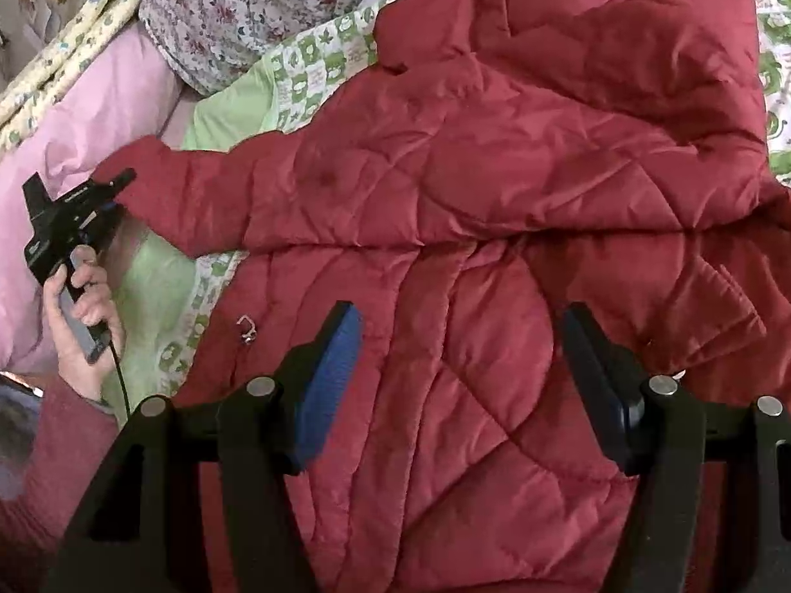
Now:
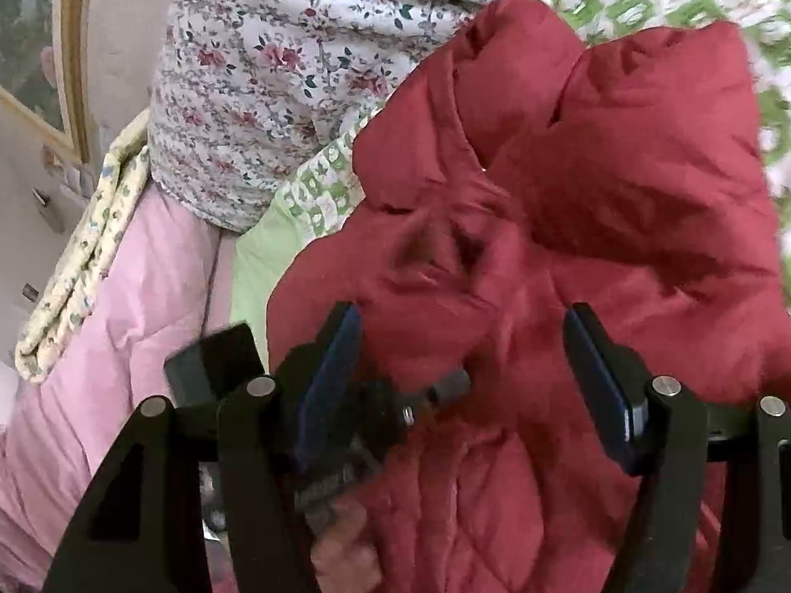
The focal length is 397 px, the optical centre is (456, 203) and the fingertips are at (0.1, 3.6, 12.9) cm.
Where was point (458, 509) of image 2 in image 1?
[448, 331]
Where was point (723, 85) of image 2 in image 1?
[743, 22]
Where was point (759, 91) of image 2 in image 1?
[758, 51]
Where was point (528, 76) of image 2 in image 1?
out of view
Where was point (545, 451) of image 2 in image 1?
[557, 270]
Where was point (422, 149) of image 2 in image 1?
[458, 24]
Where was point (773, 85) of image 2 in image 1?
[770, 51]
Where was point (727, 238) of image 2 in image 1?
[731, 105]
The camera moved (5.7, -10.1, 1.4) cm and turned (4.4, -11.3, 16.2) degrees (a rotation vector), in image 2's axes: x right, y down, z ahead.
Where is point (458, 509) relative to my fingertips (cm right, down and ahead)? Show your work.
Match in image 1: (448, 331)
Lens distortion: too large to triangulate
Estimated depth: about 18.4 cm
Right of the camera: about 0.1 cm
Down from the camera: about 18.2 cm
Offset = (right, down, depth) - fingertips = (0.1, 18.2, 18.4) - (0.1, 3.6, 12.9) = (0.0, 14.6, 5.5) cm
Is that point where the fingertips would close? no
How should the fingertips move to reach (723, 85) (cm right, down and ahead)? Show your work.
Match in image 1: (743, 22)
Lens distortion: too large to triangulate
Estimated depth: about 14.5 cm
Right of the camera: about 12.2 cm
Down from the camera: about -5.4 cm
Offset = (right, down, depth) - fingertips = (12.2, -5.4, 14.5) - (0.1, 3.6, 12.9) = (12.1, -9.0, 1.6) cm
Is that point where the fingertips would close? no
